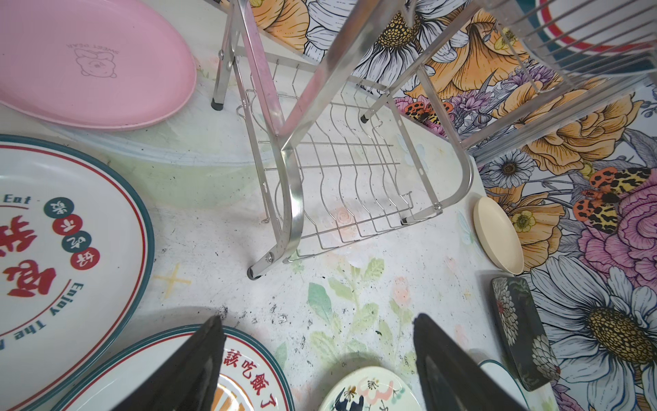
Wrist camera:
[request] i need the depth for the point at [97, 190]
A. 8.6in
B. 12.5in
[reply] A
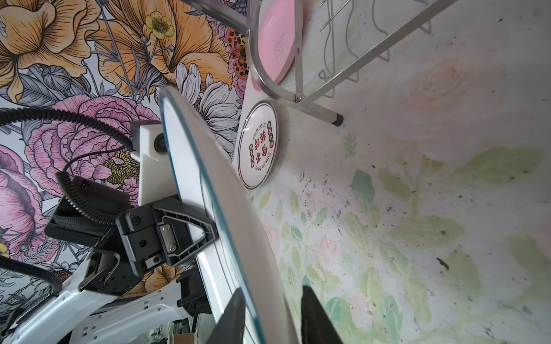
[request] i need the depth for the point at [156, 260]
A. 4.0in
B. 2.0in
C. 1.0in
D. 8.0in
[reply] D
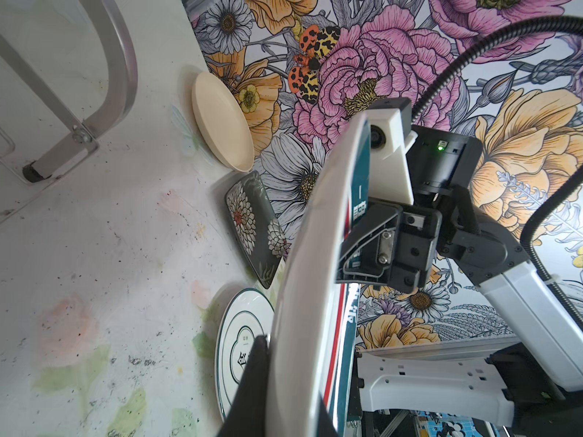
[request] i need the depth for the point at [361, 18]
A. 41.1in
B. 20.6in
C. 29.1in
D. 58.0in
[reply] B
